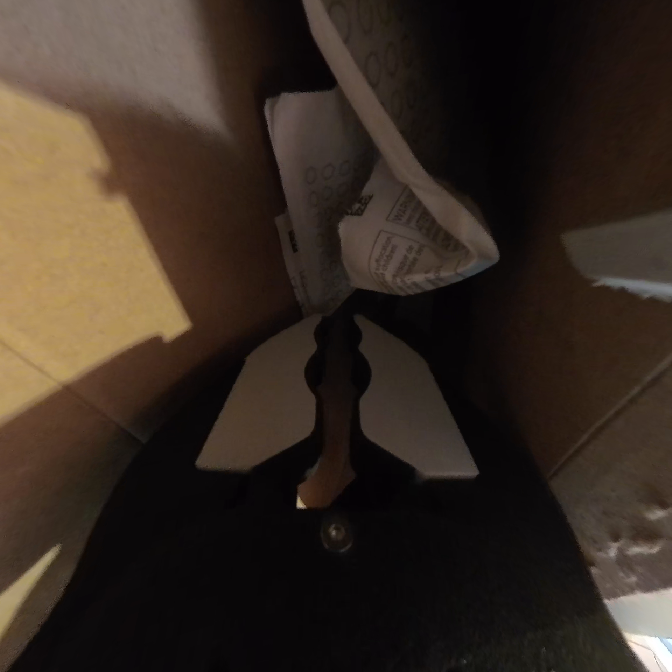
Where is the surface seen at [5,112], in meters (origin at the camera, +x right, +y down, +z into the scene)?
(-0.055, -0.038, 0.047)

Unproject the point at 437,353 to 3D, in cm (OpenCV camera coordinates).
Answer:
(5.7, 1.0, 15.8)

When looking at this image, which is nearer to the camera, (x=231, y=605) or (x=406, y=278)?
(x=231, y=605)

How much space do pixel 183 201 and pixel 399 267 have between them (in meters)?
0.065

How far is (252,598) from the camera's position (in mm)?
42

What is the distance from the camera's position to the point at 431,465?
0.065 metres

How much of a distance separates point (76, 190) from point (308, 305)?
0.299ft

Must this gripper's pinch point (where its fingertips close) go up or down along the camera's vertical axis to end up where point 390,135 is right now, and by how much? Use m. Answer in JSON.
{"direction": "up", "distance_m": 0.043}

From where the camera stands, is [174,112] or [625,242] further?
[174,112]

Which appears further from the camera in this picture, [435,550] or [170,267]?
[170,267]

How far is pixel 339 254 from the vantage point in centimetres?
12.9

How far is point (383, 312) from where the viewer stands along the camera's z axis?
16.6cm

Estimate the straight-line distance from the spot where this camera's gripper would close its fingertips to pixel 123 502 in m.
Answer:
0.106

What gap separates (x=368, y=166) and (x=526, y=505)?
4.54 inches

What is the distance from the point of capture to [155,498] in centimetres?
5.8

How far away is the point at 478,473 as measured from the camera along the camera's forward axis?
0.211ft

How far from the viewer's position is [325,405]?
0.160 metres

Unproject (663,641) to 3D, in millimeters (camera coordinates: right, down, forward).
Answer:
(3000, 2798, 2586)

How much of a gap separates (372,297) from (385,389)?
0.086m

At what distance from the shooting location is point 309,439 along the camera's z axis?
7.1 centimetres

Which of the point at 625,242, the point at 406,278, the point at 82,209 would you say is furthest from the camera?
the point at 406,278

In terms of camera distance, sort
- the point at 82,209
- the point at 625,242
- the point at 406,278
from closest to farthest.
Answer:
1. the point at 625,242
2. the point at 82,209
3. the point at 406,278

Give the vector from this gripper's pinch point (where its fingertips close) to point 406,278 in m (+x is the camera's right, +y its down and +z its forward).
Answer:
(0.022, -0.010, -0.056)

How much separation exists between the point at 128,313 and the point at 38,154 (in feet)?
0.114

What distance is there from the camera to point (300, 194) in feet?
0.331

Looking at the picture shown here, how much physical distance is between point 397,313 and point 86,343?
13.7 centimetres

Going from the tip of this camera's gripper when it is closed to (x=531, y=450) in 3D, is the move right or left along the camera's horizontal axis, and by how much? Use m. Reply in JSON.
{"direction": "right", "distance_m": 0.054}
